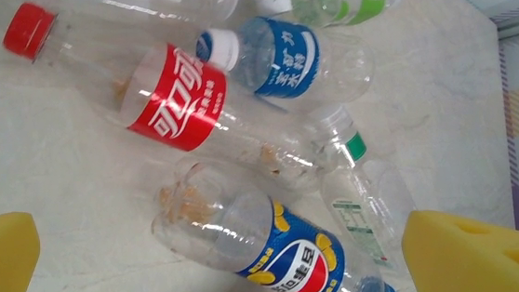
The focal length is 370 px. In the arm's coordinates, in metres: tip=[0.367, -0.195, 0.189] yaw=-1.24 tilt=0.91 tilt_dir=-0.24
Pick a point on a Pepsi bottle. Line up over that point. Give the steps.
Pepsi bottle: pixel (283, 255)
Going straight down, the gripper lands at: (64, 210)
Gap right in the image ≈ 0.123 m
Gap up in the image ≈ -0.030 m
Image right, in the arm's axes = (cos(yaw), sin(yaw)) = (cos(-1.24), sin(-1.24)) = (0.325, -0.946)
Image up, in the arm's axes = (-sin(yaw), cos(yaw)) = (0.946, 0.325)
Move = gap right * image right + gap up * image up = 0.123 * (0.325, -0.946) + (-0.030) * (0.946, 0.325) = (0.012, -0.126) m
New position = tip + move = (0.367, -0.195) + (0.012, -0.126) = (0.379, -0.321) m
Distance to move = sqrt(0.012^2 + (-0.126)^2) = 0.127 m
Lined up before moving (within 0.02 m)? 0.127 >= 0.02, so no
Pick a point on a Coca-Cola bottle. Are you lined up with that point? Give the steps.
Coca-Cola bottle: pixel (176, 97)
Going straight down, the gripper lands at: (64, 210)
Gap right in the image ≈ 0.041 m
Gap up in the image ≈ 0.064 m
Image right, in the arm's axes = (cos(yaw), sin(yaw)) = (cos(-1.24), sin(-1.24)) = (0.325, -0.946)
Image up, in the arm's axes = (-sin(yaw), cos(yaw)) = (0.946, 0.325)
Move = gap right * image right + gap up * image up = 0.041 * (0.325, -0.946) + 0.064 * (0.946, 0.325) = (0.074, -0.018) m
New position = tip + move = (0.367, -0.195) + (0.074, -0.018) = (0.441, -0.213) m
Distance to move = sqrt(0.074^2 + (-0.018)^2) = 0.076 m
Lined up (within 0.02 m)? 0.076 >= 0.02, so no
